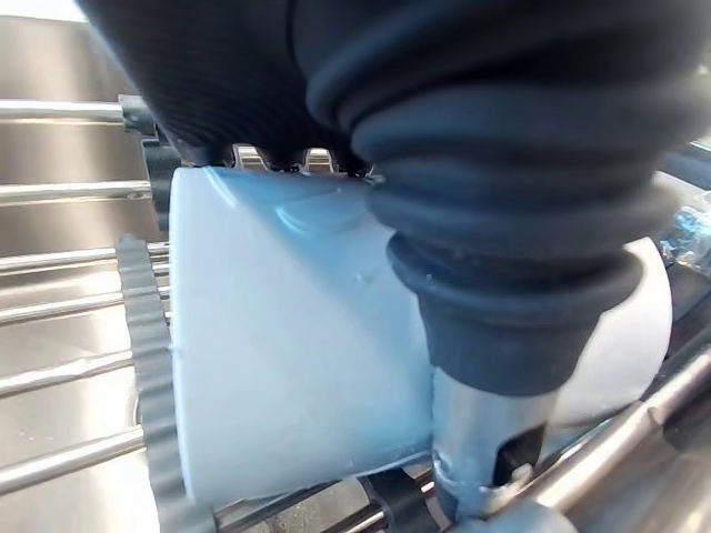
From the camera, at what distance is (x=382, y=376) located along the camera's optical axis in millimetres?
75

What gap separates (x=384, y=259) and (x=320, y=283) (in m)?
0.016

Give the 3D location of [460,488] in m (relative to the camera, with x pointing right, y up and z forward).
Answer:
(0.022, -0.049, 0.078)

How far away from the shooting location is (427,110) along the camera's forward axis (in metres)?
0.046

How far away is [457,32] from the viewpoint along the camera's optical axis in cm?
3.9

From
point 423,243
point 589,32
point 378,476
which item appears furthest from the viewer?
point 378,476

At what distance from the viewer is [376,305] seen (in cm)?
7.6

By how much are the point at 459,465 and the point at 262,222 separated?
6.9cm

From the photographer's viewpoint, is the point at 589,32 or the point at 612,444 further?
the point at 612,444

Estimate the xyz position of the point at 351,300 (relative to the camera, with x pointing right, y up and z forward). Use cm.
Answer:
(-0.3, -0.5, 7.5)

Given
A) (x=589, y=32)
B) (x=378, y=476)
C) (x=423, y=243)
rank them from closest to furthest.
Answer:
(x=589, y=32) → (x=423, y=243) → (x=378, y=476)

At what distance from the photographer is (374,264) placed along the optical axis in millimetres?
77

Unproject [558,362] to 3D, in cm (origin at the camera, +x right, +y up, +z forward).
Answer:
(3.6, -1.6, 6.3)

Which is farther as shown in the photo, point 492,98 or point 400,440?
point 400,440

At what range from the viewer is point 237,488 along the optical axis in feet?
0.223

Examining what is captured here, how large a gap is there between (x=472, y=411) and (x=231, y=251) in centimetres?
6.0

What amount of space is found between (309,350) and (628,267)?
6.1cm

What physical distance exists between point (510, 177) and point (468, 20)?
0.019 metres

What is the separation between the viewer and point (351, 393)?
7.2 cm

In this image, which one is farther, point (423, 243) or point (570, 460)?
point (570, 460)

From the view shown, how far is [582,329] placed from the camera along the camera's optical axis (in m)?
0.061

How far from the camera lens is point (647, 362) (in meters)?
0.102

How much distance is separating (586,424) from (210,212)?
115 mm
